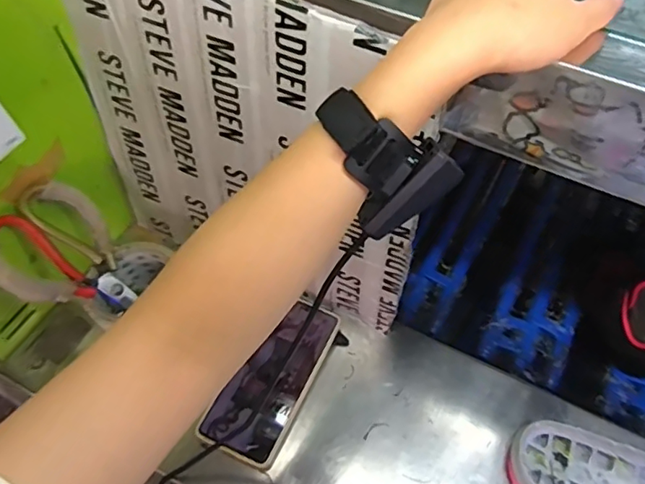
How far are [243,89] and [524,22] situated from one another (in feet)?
0.785

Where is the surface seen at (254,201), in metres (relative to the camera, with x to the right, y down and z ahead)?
(-0.036, -0.022, 0.311)

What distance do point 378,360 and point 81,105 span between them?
0.390 m

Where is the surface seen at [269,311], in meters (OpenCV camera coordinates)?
(-0.029, 0.039, 0.317)

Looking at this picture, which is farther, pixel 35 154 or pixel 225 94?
pixel 35 154

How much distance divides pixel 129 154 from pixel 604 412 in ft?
1.903

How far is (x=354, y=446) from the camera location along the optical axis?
0.532 meters

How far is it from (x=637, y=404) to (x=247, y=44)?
54.9 centimetres

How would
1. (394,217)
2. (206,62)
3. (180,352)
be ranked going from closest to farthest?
(180,352), (394,217), (206,62)

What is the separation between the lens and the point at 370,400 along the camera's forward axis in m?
0.561

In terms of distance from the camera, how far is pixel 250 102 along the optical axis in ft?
1.531

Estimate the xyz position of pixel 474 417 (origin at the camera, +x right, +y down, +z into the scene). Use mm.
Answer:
(153, 176, 545)

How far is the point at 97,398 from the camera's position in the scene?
27.7cm

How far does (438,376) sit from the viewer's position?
0.581 metres

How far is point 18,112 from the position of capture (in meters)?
0.534

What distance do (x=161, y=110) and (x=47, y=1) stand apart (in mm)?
122

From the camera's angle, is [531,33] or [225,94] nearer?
[531,33]

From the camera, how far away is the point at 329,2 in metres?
0.377

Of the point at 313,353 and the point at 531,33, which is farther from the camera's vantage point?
the point at 313,353

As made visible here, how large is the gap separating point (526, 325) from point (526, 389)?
92mm

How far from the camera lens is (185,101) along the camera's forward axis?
0.508 meters

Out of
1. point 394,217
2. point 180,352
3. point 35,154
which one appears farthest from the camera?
point 35,154

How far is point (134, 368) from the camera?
28.6cm
